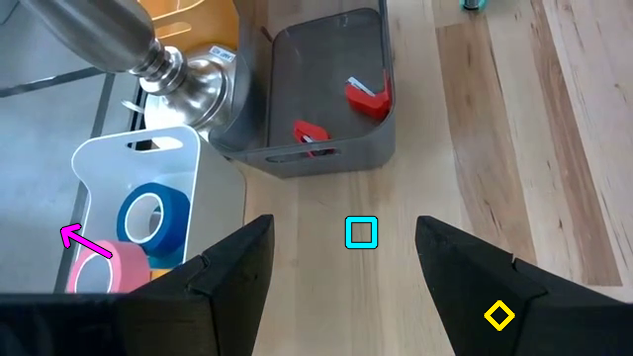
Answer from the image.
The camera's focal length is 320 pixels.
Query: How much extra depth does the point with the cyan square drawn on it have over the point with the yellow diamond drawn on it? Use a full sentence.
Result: The additional distance from the camera to the point with the cyan square drawn on it, beyond the point with the yellow diamond drawn on it, is 20.0 centimeters.
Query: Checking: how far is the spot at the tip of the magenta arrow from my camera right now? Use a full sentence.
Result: The z-distance from the camera to the spot at the tip of the magenta arrow is 155.7 centimeters.
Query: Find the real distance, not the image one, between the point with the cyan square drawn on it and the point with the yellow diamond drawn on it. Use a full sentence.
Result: Taking depth into account, the point with the cyan square drawn on it and the point with the yellow diamond drawn on it are 20.1 centimeters apart.
